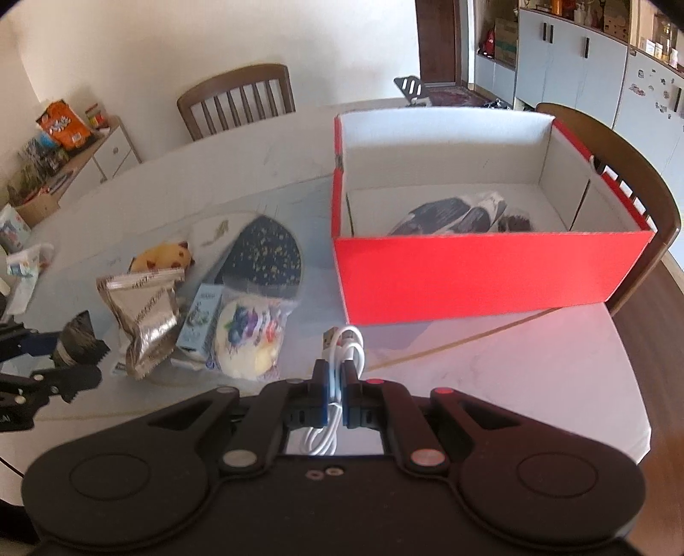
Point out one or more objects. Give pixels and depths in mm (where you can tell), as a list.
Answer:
- silver bag (143, 308): 242 mm
- red box (483, 269): 197 mm
- clear bread bag (248, 338)
- coiled white USB cable (346, 346)
- small blue carton (201, 320): 252 mm

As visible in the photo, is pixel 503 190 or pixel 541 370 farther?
pixel 503 190

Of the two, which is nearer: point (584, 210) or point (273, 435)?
point (273, 435)

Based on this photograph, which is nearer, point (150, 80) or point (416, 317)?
point (416, 317)

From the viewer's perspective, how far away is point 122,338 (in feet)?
0.941

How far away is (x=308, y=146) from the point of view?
1.517 feet

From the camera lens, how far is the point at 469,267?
19.5 cm

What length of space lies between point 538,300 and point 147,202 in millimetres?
559

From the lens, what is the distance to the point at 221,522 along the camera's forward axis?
39 mm

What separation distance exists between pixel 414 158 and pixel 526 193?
5.98 inches

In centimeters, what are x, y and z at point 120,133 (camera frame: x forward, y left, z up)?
(88.5, 82.1, 60.3)

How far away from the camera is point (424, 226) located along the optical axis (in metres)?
0.259

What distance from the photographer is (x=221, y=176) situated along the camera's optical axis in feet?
1.479

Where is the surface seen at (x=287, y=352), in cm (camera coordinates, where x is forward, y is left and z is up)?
(26.0, 4.2, -4.9)

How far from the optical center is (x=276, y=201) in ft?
1.262

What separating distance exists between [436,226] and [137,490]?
264 millimetres

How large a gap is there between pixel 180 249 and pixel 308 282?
0.482ft

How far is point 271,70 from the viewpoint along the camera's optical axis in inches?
34.79
